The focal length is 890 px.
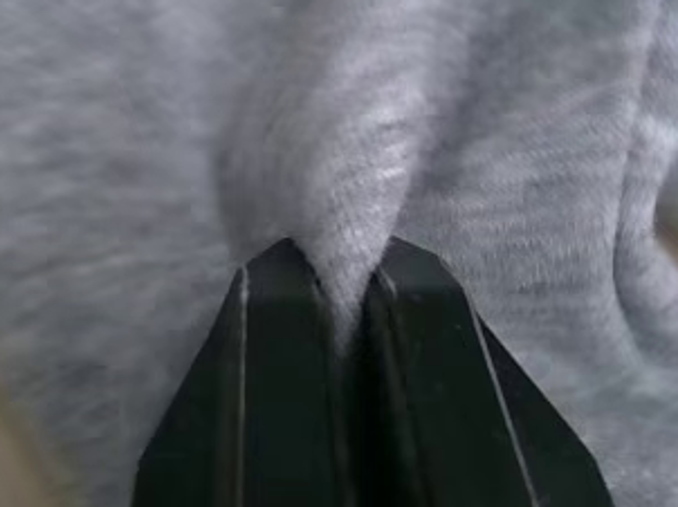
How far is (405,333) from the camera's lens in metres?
0.07

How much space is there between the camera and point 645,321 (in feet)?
0.33

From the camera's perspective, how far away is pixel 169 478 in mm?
63

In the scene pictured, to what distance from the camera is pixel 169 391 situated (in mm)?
91

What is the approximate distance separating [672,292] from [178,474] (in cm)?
6.4

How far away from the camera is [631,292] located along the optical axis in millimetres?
101

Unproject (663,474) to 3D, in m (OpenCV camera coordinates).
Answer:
(0.033, 0.023, 0.097)

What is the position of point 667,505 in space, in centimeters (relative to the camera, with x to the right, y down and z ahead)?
(3.3, 2.6, 9.6)

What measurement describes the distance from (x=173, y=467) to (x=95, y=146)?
45mm

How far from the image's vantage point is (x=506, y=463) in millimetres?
65

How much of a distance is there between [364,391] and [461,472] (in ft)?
0.05

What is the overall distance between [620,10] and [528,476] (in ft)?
0.19

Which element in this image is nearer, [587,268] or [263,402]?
[263,402]

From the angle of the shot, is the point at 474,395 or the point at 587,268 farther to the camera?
the point at 587,268

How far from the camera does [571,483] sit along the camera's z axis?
0.215 feet

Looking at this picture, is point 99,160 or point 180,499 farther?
point 99,160

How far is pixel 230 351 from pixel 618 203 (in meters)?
0.05

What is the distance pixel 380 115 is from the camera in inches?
3.53

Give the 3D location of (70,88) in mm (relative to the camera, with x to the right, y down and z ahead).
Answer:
(-31, -19, 98)

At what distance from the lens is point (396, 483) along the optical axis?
2.63 inches
